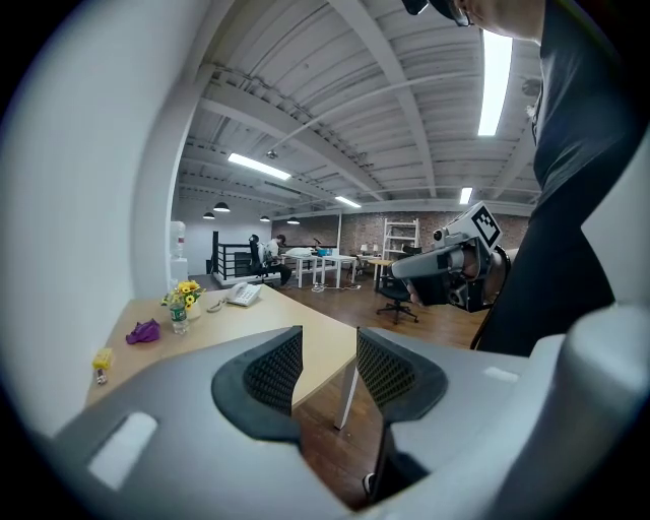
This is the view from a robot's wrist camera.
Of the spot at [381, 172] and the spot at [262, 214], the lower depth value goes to the spot at [381, 172].
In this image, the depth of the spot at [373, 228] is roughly 5.3 meters.
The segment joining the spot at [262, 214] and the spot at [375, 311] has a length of 5.5 meters.
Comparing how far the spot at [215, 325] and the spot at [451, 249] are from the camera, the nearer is the spot at [451, 249].
